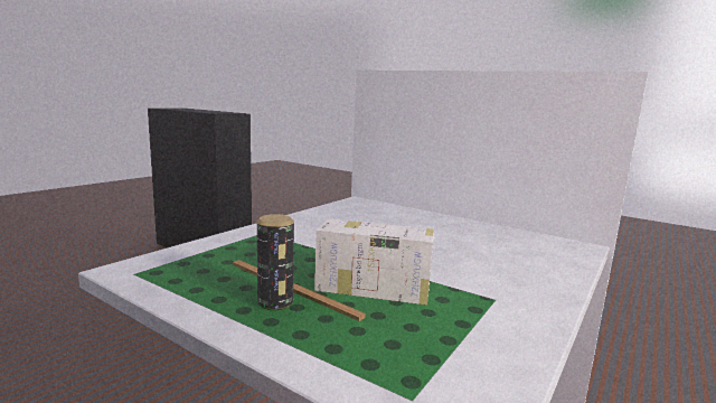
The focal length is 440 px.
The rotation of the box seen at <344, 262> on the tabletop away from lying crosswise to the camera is 11°.
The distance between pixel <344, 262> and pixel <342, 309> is 8.0 centimetres.
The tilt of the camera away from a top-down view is 76°.
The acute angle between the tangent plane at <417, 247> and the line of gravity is 0°.
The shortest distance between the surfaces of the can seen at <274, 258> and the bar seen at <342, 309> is 1.8 centimetres.
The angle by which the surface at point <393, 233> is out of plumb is 88°.
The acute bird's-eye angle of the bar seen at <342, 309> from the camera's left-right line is 39°.
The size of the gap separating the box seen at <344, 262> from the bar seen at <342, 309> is 1.4 centimetres.
